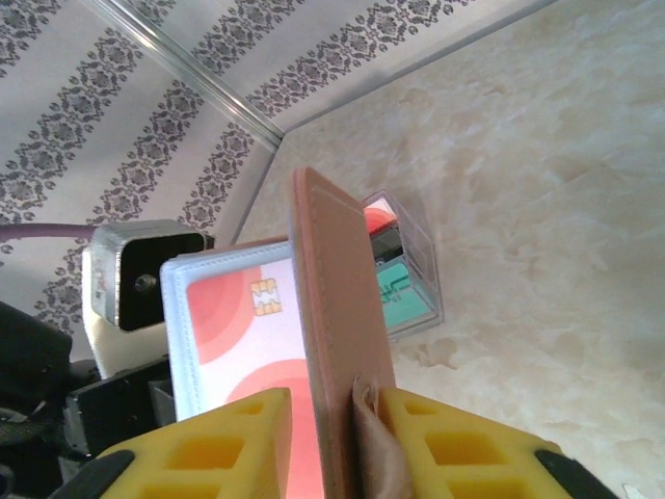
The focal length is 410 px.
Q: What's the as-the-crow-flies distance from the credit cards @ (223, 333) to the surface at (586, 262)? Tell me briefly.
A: The distance is about 11.1 inches.
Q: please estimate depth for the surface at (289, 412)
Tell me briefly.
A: I'd say 3.5 inches.
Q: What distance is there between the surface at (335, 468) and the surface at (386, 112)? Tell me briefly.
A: It comes to 24.0 inches.
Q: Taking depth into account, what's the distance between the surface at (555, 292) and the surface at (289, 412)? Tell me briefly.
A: It comes to 11.2 inches.
